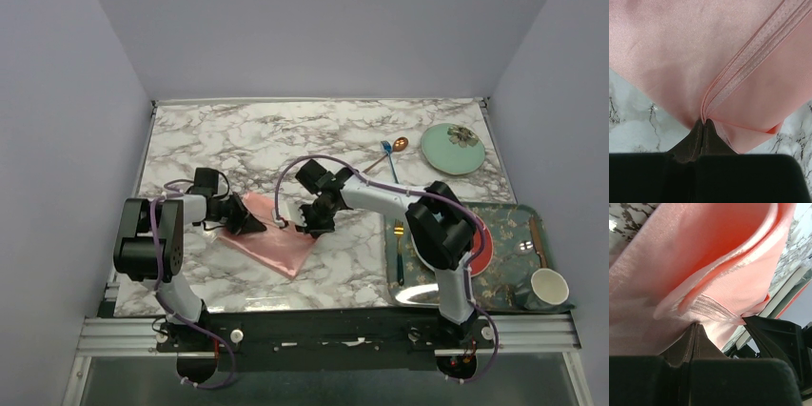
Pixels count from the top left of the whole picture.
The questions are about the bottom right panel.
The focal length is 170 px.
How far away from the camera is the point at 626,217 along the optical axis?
0.051m

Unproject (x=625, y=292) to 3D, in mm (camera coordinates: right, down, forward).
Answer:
(-35, -5, 67)

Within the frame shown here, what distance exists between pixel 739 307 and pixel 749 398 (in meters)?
0.169

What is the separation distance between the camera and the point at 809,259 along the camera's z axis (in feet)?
1.409

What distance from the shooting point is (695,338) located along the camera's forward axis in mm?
105

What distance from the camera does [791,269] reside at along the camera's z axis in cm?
34.4

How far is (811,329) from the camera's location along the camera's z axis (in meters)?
0.235

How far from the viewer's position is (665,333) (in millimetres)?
114

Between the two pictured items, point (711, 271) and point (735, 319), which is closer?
point (711, 271)

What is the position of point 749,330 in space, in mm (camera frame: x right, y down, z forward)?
(60, 40, 259)

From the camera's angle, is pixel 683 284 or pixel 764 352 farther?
pixel 764 352

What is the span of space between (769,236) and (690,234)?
0.174 feet

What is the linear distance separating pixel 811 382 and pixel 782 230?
164 mm

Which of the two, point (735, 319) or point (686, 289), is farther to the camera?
point (735, 319)

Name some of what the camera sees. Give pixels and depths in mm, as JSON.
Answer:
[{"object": "napkin", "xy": [694, 266], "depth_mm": 88}]

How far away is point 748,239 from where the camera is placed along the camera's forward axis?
92mm

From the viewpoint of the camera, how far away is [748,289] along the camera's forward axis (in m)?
0.159

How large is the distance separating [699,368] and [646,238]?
5.0 centimetres
